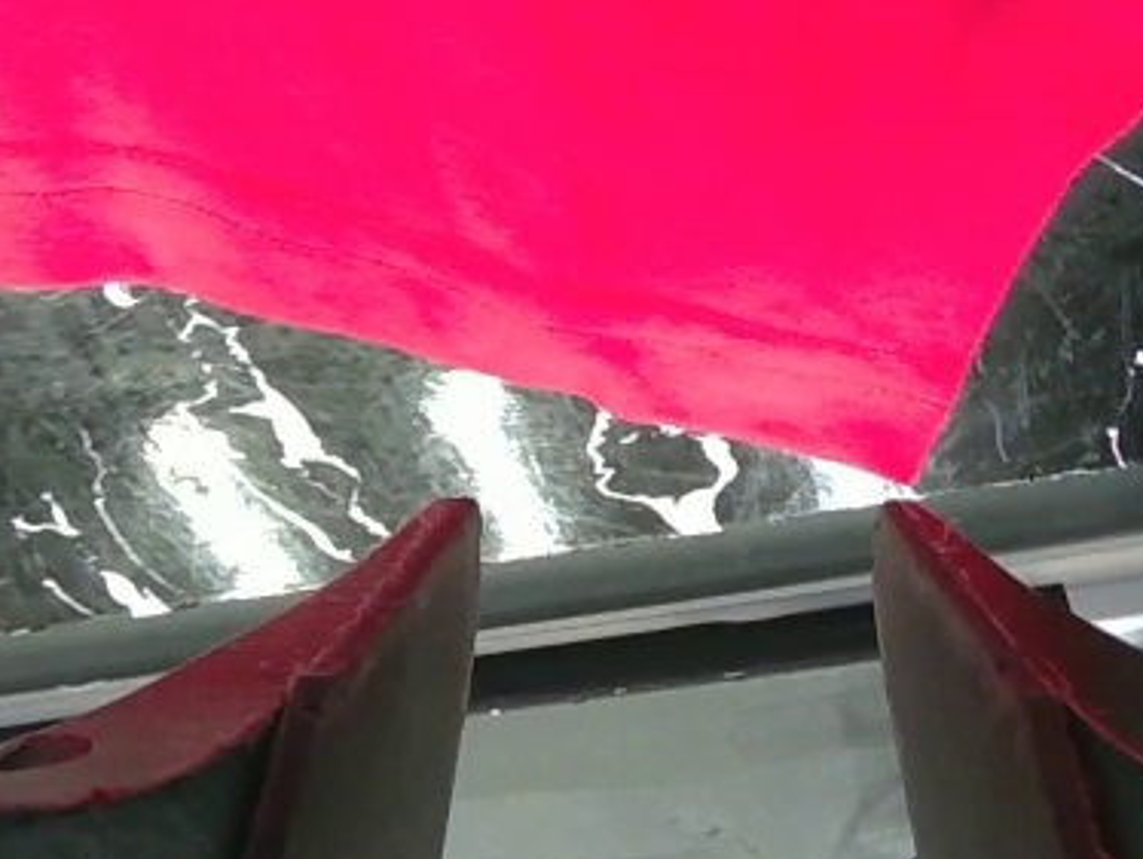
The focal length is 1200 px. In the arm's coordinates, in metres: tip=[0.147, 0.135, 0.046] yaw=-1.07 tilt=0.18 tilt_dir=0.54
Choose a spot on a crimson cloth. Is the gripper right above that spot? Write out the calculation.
Crimson cloth: pixel (631, 19)
Going straight down, the gripper lands at: (676, 344)
Error right in the image: about -0.004 m
Error up in the image: about 0.050 m
Image right, in the arm's axes = (cos(yaw), sin(yaw)) = (cos(-1.07), sin(-1.07)) = (0.480, -0.877)
Image up, in the arm's axes = (-sin(yaw), cos(yaw)) = (0.877, 0.480)
Move = error right * image right + error up * image up = -0.004 * (0.480, -0.877) + 0.050 * (0.877, 0.480) = (0.042, 0.028) m
New position = tip + move = (0.147, 0.135) + (0.042, 0.028) = (0.189, 0.163) m
Distance to move = sqrt(0.042^2 + 0.028^2) = 0.050 m
Lined up (within 0.02 m)? 0.050 >= 0.02, so no
